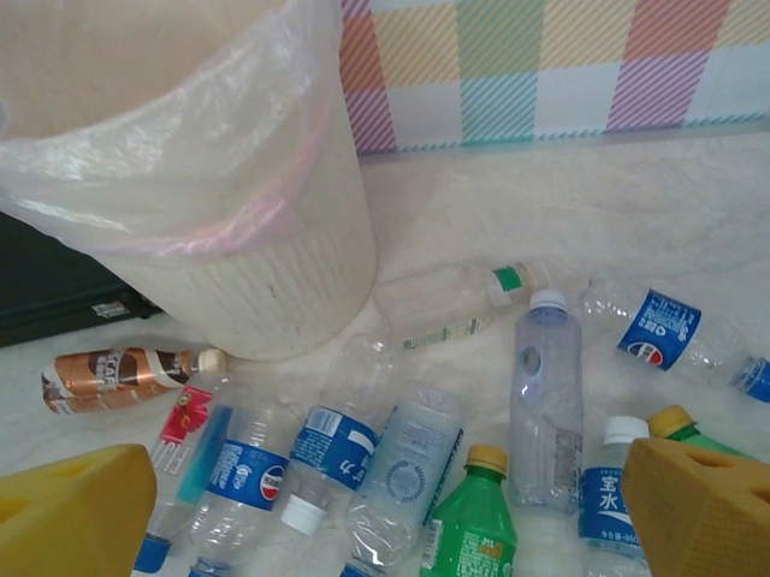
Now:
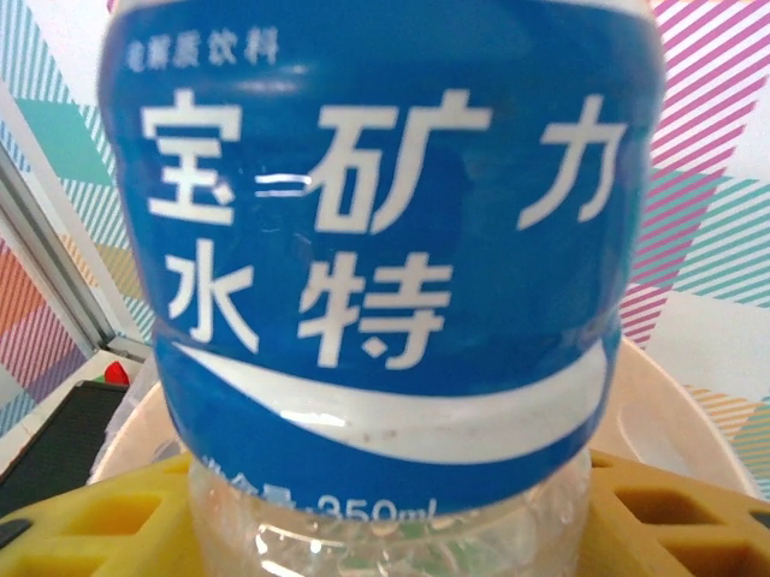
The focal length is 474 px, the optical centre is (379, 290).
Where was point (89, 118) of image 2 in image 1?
out of view
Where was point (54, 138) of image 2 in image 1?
out of view
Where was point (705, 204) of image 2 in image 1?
out of view
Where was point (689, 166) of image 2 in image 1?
out of view
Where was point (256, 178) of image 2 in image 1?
out of view
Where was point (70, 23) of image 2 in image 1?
out of view
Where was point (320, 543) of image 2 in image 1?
out of view
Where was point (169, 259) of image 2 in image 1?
out of view
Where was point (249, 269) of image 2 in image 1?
out of view
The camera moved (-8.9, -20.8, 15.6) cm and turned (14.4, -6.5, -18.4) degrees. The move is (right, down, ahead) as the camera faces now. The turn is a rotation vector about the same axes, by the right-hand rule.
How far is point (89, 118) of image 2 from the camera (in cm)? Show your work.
Match in image 1: out of view, so can't triangulate
Estimated depth ≈ 44.5 cm
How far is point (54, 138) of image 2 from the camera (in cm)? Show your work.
Match in image 1: out of view, so can't triangulate
Estimated depth ≈ 48.5 cm
